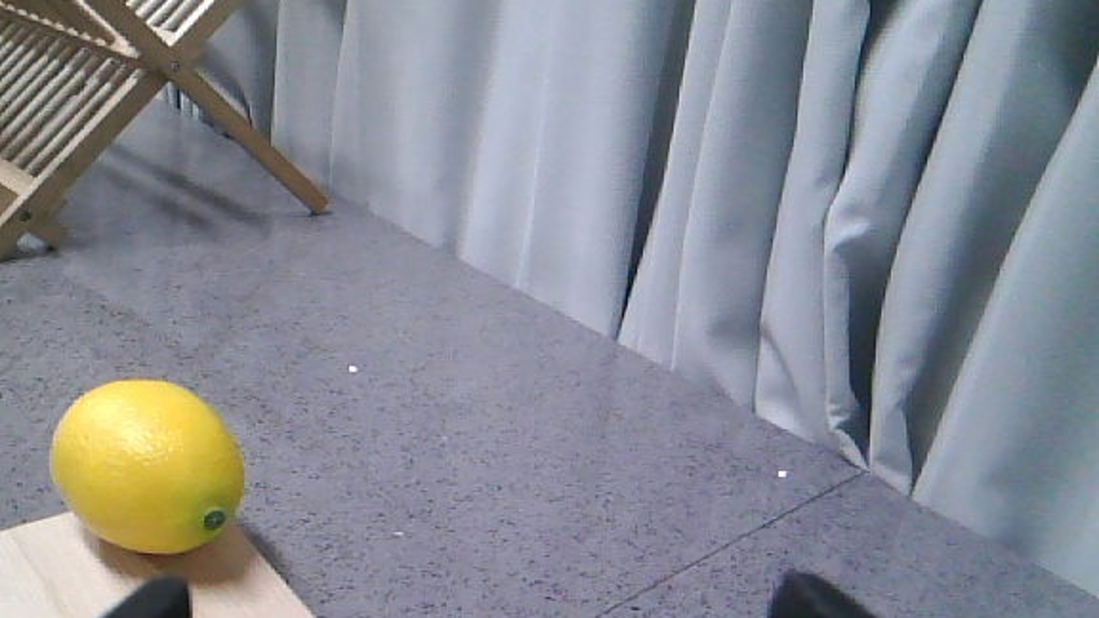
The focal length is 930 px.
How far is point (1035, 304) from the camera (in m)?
0.46
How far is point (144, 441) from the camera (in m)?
0.35
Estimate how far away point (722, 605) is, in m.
0.43
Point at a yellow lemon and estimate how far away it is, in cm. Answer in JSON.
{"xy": [147, 462], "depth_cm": 35.0}
